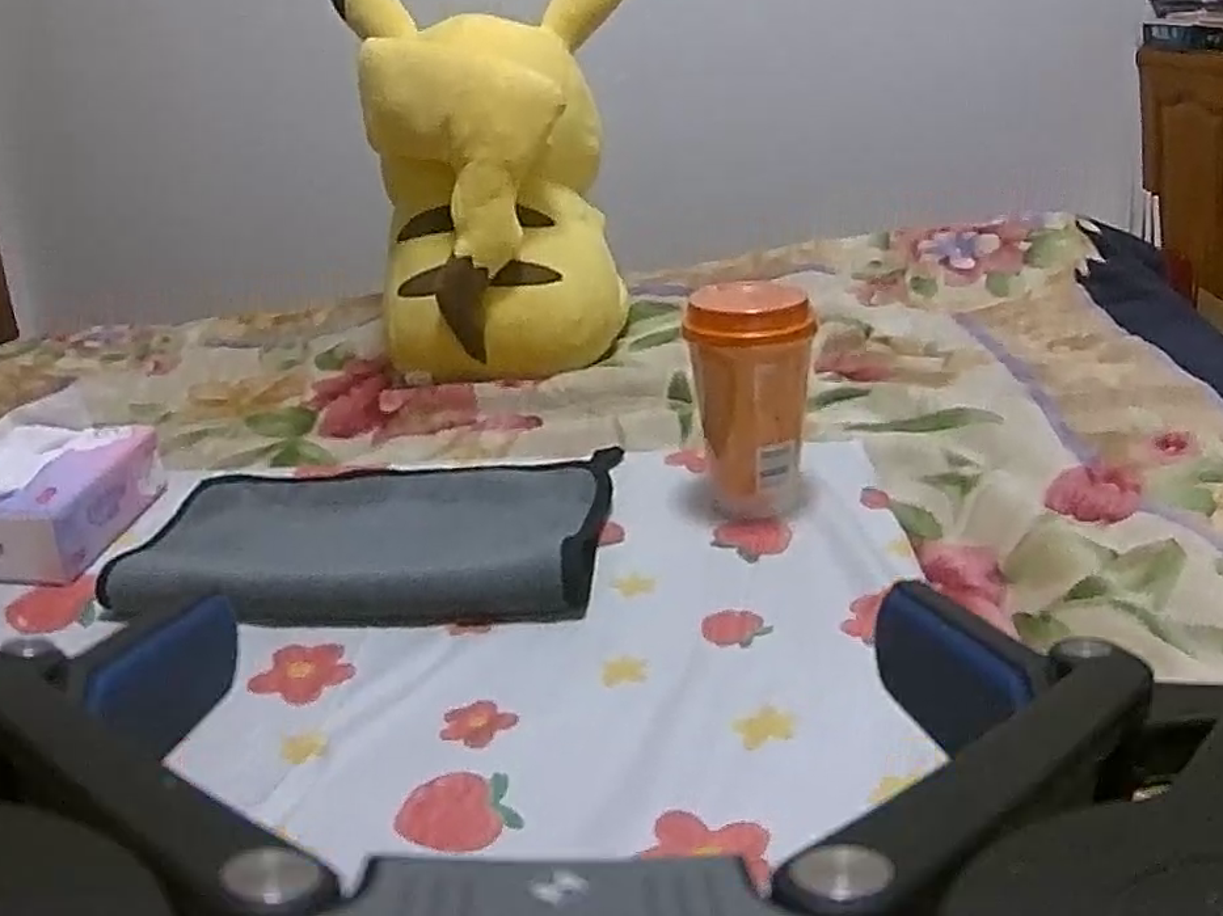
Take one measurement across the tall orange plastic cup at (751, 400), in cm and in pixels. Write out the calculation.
Actual size ≈ 6.5 cm
Edge pixels: (696, 400), (805, 400)
Size in pixels = 805 - 696 = 109 px
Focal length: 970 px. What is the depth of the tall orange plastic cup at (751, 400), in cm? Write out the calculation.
Depth = focal length · actual size / size in pixels = 970 · 6.5 / 109 = 57.8 cm
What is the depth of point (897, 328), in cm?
93.6
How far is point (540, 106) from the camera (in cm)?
85.2
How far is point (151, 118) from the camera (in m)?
1.892
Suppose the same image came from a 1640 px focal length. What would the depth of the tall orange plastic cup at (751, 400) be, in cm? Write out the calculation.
Depth = focal length · actual size / size in pixels = 1640 · 6.5 / 109 = 97.8 cm
